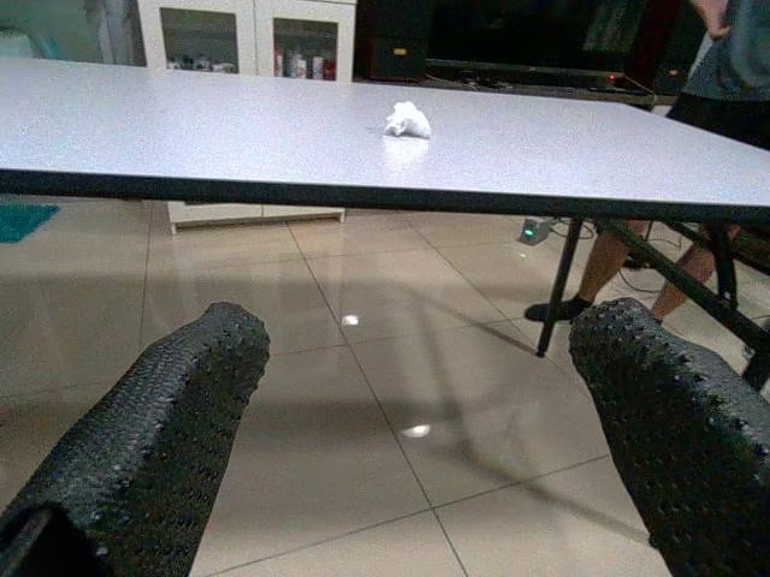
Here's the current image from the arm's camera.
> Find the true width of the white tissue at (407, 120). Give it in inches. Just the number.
1.9
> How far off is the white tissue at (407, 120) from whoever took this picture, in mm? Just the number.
581
